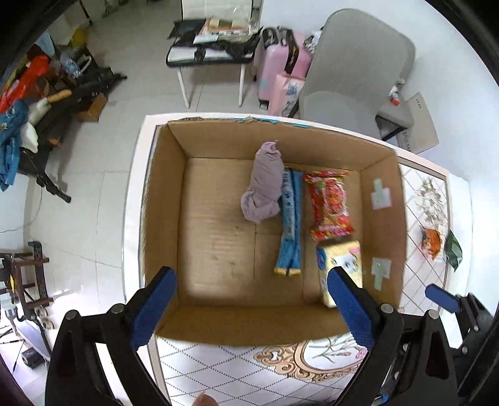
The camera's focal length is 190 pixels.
- the pink case @ x=273, y=64 or the red snack bag @ x=326, y=186 farther away: pink case
- the lilac fleece cloth @ x=259, y=202 span (cm): 10.9
- width (the lilac fleece cloth @ x=259, y=202) (cm): 4.3
